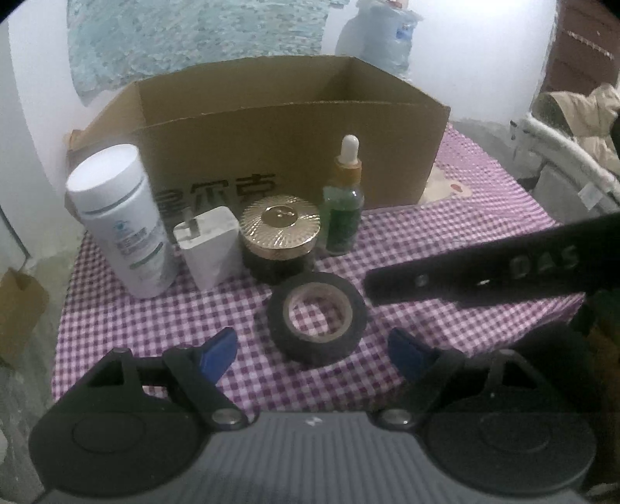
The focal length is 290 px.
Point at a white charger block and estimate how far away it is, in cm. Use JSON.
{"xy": [209, 248], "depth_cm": 19.2}
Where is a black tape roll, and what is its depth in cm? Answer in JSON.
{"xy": [317, 318], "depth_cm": 20.9}
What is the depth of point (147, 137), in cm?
16.3
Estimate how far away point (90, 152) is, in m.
0.150
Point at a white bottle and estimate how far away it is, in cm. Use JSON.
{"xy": [119, 217], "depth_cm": 14.7}
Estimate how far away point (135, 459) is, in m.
0.038
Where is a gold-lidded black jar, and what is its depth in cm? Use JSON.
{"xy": [278, 237], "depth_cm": 19.9}
